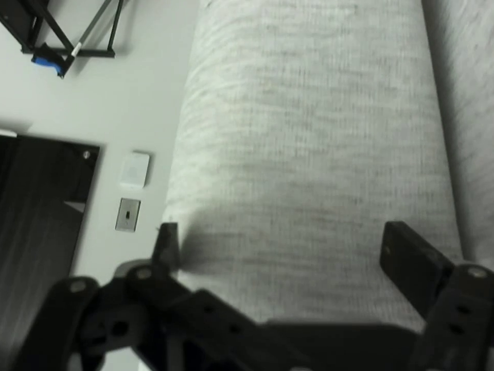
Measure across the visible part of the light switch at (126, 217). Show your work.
Real span ≈ 11.5 cm
Endpoints: (124, 231), (130, 199)
Apparent span = √((130 − 124)² + (231 − 199)²) = 33 px
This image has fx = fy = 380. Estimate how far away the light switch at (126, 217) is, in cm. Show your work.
Distance from the camera = focal length × real span ÷ apparent span = 380 × 11.5 ÷ 33 = 132.4 cm
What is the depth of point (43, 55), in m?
1.415
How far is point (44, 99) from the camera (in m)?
1.448
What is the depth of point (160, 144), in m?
1.409
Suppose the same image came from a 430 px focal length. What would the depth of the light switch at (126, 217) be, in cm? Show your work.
Distance from the camera = focal length × real span ÷ apparent span = 430 × 11.5 ÷ 33 = 149.8 cm
